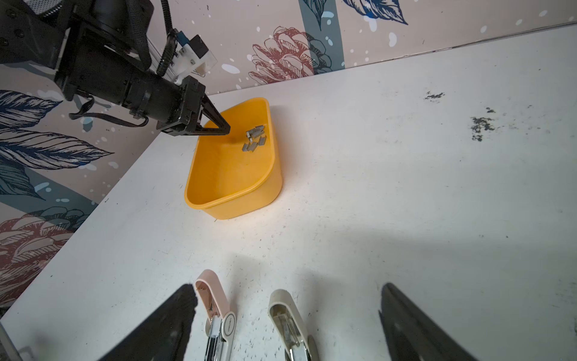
Operator: The gripper tips — how far from the yellow tray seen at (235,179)? [cm] Roughly is fine. Leave out the unit.
Robot: 33
